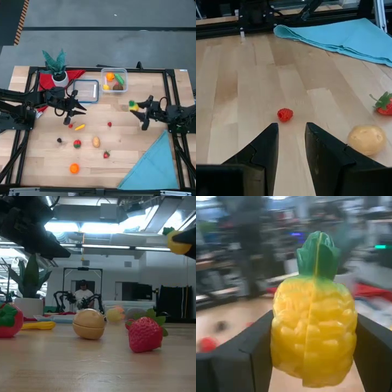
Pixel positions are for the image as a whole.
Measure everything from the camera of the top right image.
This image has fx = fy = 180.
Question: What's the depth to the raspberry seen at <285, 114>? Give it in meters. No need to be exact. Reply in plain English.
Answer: Relative to the camera, the raspberry seen at <285, 114> sits at a depth of 0.30m.

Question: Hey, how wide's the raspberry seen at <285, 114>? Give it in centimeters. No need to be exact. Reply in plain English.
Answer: The estimated width of the raspberry seen at <285, 114> is 3cm.

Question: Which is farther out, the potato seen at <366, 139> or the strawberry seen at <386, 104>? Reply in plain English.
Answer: Between the potato seen at <366, 139> and the strawberry seen at <386, 104>, the object deeper in the scene is the strawberry.

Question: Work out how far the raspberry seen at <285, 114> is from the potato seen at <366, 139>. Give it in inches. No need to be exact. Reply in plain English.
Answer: The distance from the raspberry seen at <285, 114> to the potato seen at <366, 139> is 5in.

